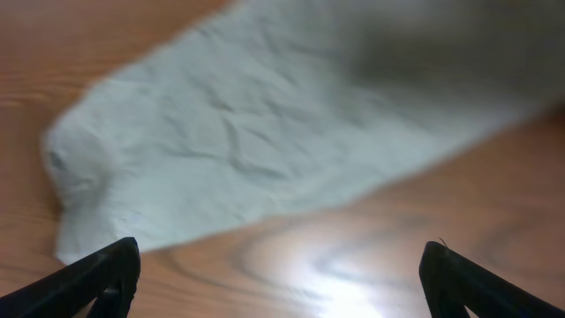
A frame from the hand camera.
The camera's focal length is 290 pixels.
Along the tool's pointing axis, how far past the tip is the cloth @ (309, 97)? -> 218 millimetres.
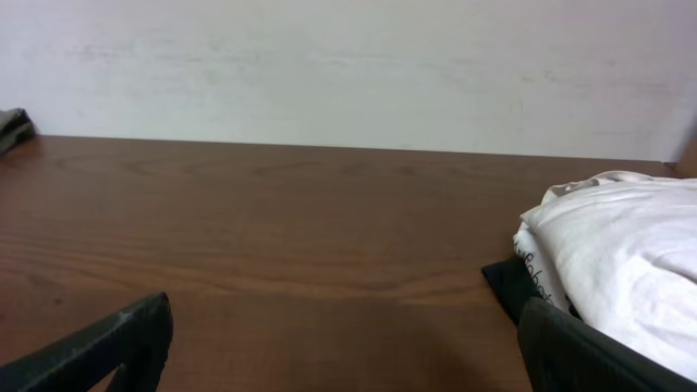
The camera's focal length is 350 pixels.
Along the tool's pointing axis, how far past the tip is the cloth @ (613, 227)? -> 137 millimetres.
